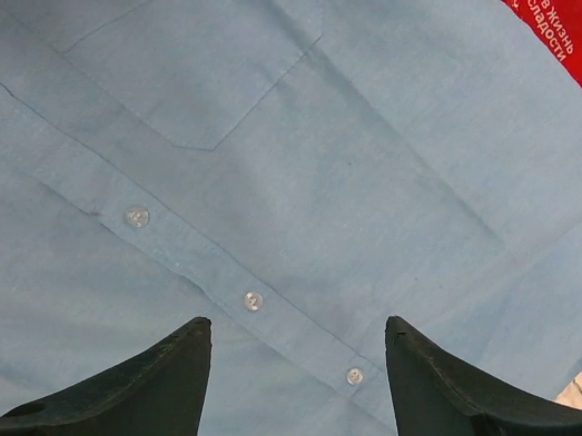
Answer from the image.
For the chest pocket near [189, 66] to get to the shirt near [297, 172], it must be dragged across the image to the right.
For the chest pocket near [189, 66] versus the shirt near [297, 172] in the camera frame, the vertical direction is up.
